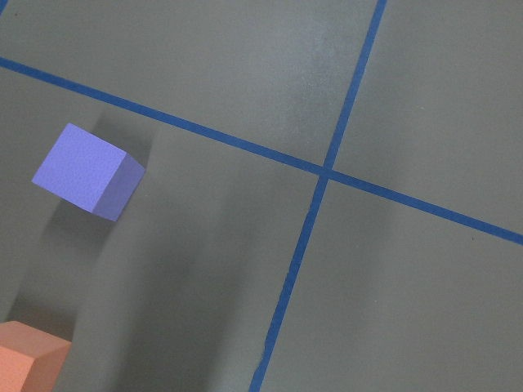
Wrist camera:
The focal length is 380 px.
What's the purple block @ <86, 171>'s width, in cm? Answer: about 8.1 cm
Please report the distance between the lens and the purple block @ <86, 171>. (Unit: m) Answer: about 0.326 m
